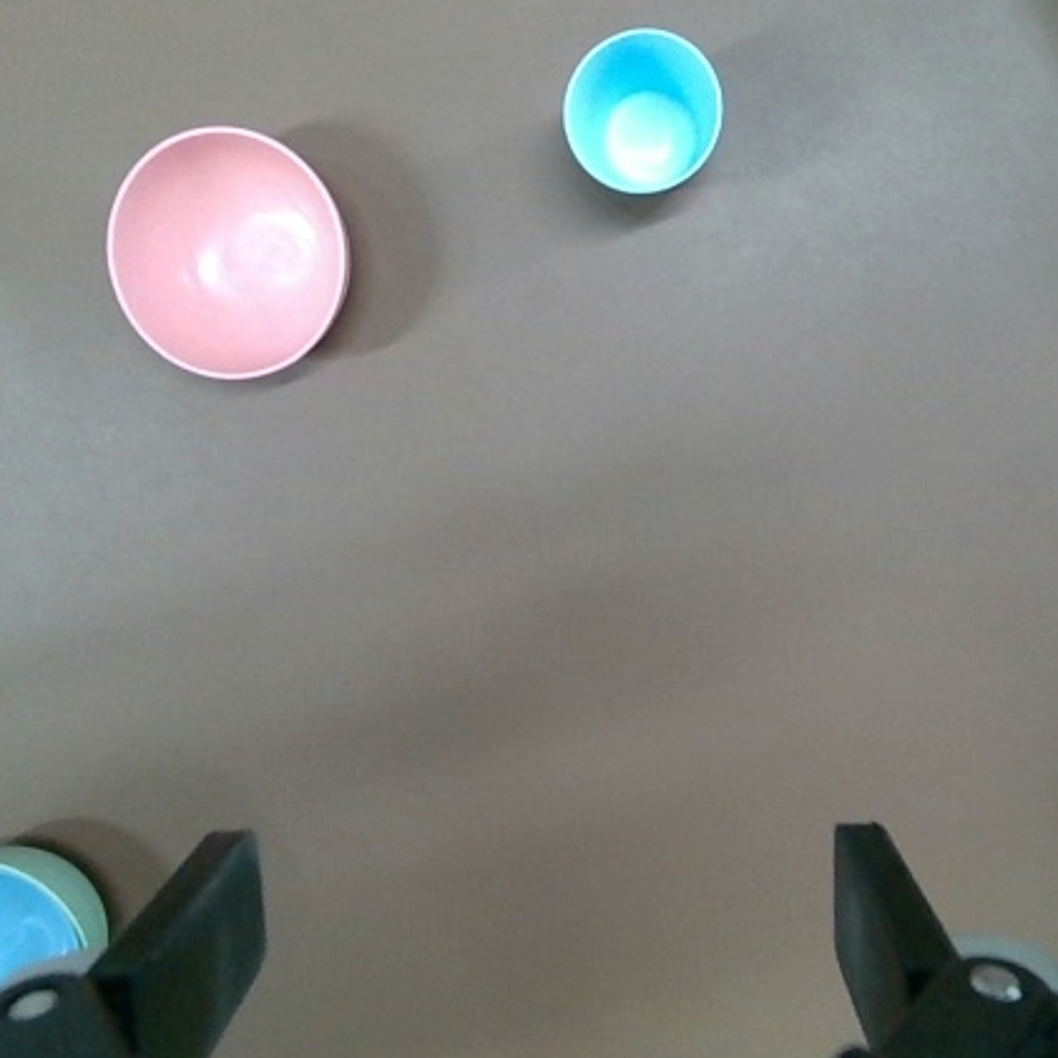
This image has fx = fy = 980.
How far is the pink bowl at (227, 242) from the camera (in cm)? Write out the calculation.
Actual size ≈ 13.5 cm
Opposite edges: (143, 336), (310, 169)
Size in the image = √((310 - 143)² + (336 - 169)²) = 236 px
Distance from the camera = focal length · actual size / size in the image = 980 · 13.5 / 236 = 56.1 cm
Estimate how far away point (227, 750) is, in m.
0.636
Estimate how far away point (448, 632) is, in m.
0.608
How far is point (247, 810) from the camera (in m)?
0.642
